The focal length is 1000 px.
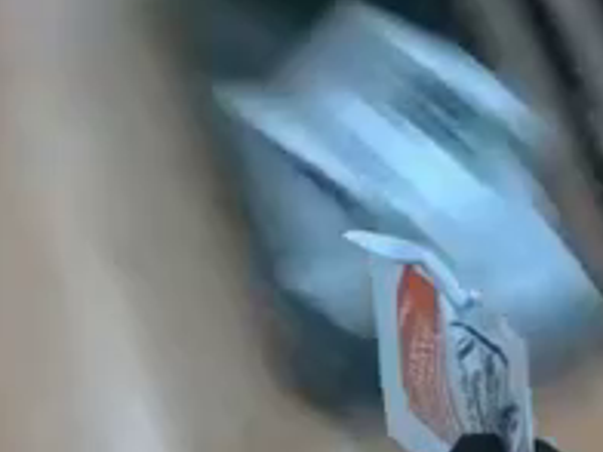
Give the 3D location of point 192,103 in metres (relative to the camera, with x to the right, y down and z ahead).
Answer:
(-0.027, -0.030, 0.258)

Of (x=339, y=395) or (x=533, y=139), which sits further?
(x=533, y=139)

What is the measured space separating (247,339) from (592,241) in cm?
10.7

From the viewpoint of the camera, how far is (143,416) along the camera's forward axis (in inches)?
8.80

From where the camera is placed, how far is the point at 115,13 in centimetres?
26.2

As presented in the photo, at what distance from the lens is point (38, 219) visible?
9.22 inches

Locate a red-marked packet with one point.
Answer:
[441,373]

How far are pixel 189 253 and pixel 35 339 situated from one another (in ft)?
0.13

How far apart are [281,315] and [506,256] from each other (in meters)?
0.06

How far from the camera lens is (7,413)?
215 millimetres

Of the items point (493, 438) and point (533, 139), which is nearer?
point (493, 438)

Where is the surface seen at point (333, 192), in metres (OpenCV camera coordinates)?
(0.008, -0.008, 0.250)

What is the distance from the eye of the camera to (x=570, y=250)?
27.5cm

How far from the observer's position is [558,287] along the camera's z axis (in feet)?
0.88

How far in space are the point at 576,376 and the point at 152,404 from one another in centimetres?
11.4

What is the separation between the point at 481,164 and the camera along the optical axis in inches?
10.57

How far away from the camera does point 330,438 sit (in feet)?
0.77
